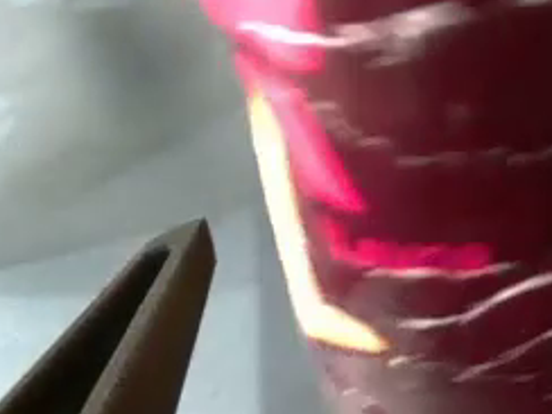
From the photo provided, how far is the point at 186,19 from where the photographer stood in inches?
12.73

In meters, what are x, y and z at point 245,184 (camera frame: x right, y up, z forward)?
(-0.008, 0.007, 0.241)

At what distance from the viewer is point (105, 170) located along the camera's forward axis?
266 millimetres

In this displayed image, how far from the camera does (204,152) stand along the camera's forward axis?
0.26 meters

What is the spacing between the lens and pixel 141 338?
100 millimetres

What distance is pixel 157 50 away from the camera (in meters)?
0.31

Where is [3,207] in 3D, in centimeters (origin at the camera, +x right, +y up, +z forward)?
(-8.5, -0.1, 26.6)

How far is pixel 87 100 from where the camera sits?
0.30 m

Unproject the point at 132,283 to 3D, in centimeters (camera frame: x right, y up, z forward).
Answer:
(-1.9, -1.1, 11.0)

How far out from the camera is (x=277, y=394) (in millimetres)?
186

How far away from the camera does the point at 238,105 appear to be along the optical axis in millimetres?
272

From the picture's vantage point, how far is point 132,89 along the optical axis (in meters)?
0.30
